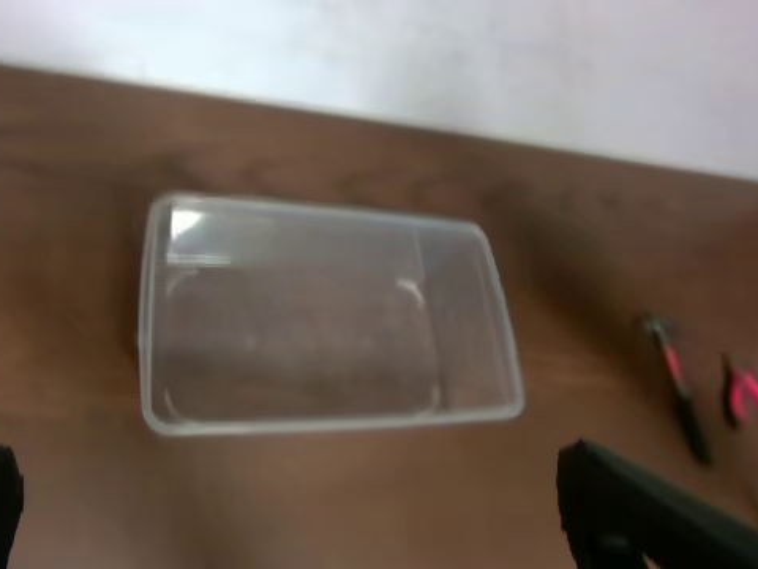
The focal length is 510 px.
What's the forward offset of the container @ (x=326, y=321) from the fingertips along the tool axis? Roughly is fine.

Approximately 15 inches

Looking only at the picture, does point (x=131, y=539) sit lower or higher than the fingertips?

Lower

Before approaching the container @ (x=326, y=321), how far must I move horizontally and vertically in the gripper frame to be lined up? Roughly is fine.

Right 1 inch, down 8 inches

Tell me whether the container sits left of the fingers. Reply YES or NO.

NO

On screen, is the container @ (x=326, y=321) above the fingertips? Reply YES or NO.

YES

